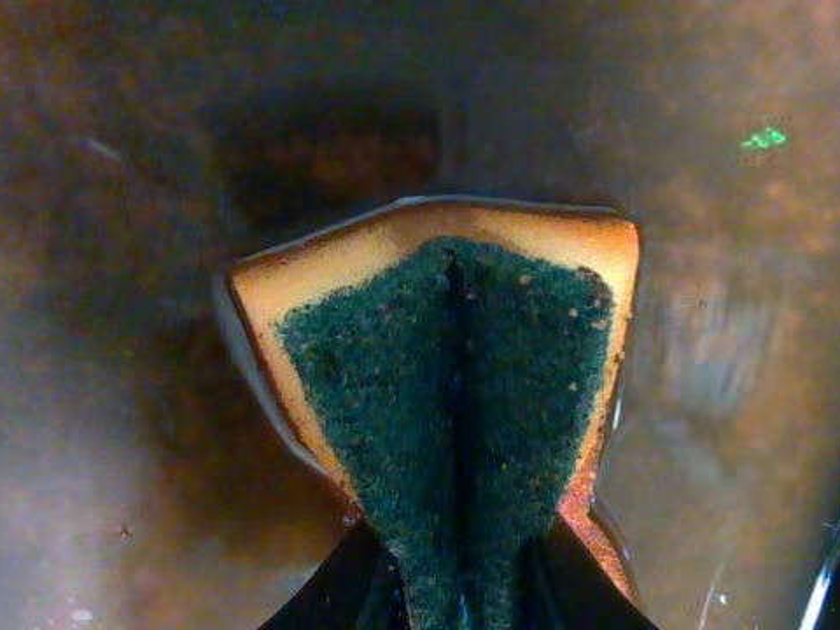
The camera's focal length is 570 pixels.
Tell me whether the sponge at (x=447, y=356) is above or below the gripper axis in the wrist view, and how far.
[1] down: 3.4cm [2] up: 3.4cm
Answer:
2
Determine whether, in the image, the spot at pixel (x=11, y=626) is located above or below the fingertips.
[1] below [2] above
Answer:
1
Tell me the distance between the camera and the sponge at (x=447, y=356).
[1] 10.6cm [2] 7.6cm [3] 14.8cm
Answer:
2
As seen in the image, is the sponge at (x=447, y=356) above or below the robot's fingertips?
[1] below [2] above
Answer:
2
